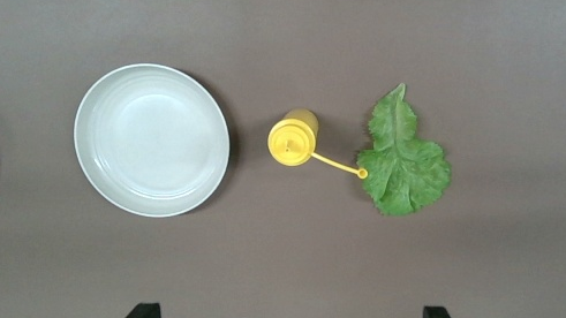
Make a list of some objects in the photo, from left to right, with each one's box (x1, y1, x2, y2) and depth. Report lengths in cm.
- white plate: [74, 65, 229, 217], 58.3 cm
- yellow plastic cup: [267, 108, 368, 179], 42.7 cm
- green leaf: [357, 84, 451, 215], 57.8 cm

